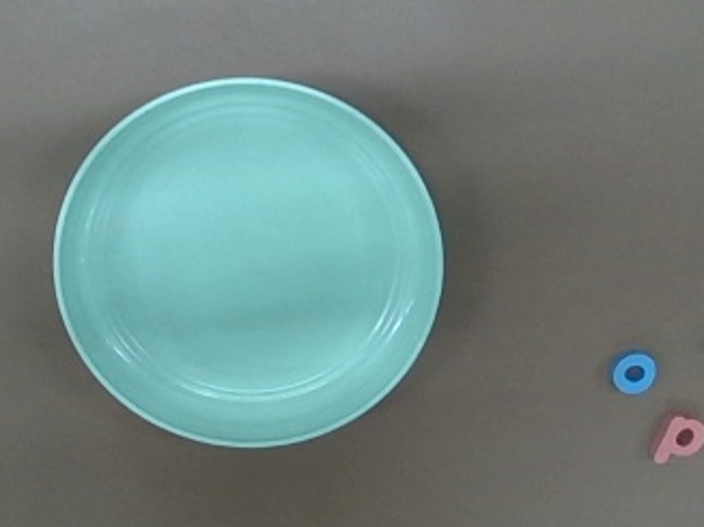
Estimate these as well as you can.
**Question:** How far back from the lens is the surface at (274, 310)? No need to be exact.
**Answer:** 45cm.

**Question:** Need the closer of the surface at (190, 474) and the surface at (145, 95) to the camera.
**Answer:** The surface at (145, 95).

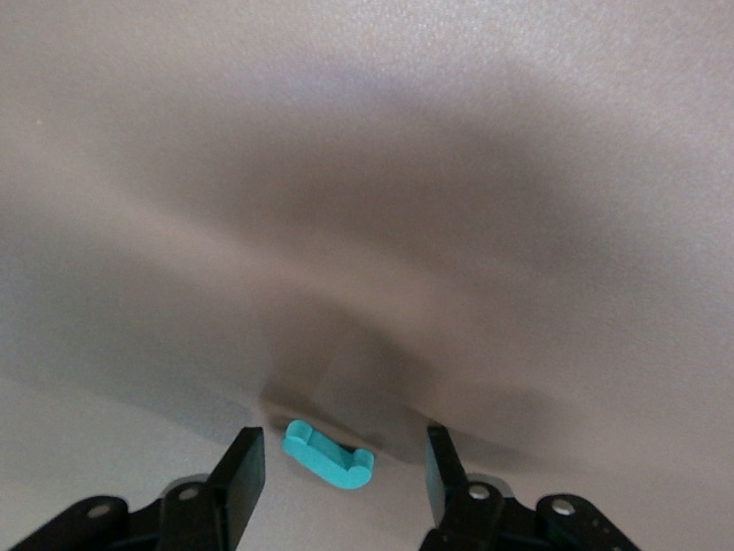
**Question:** How far back from the lens is the surface at (552, 250)? No need to be exact.
**Answer:** 12cm.

**Question:** Need the closer of the surface at (34, 497) and the surface at (428, 191) to the camera.
**Answer:** The surface at (428, 191).

